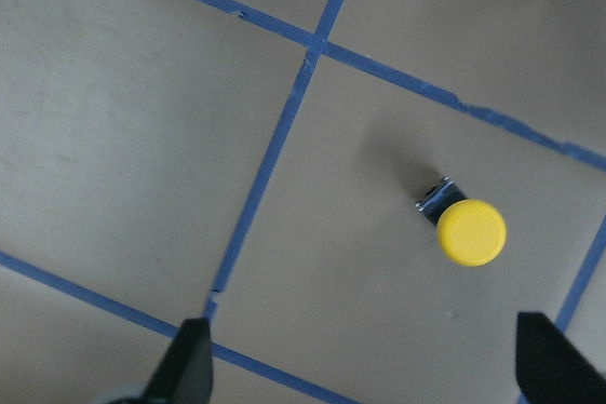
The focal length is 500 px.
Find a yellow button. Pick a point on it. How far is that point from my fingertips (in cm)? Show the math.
Where the fingertips would meet: pixel (359, 326), depth ≈ 16.0 cm
Yellow button: pixel (470, 229), depth ≈ 28.4 cm
Ahead = object depth - fingertip depth = 28.4 - 16.0 = 12.4 cm
Right of the fingertips ≈ 7.1 cm
Down from the fingertips ≈ -1.0 cm
Distance = √(ahead² + right² + down²) = √(12.4² + 7.1² + (-1.0)²) = 14.3 cm
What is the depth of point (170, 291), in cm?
37.8
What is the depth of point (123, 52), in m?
0.364
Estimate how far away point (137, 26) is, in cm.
36.1
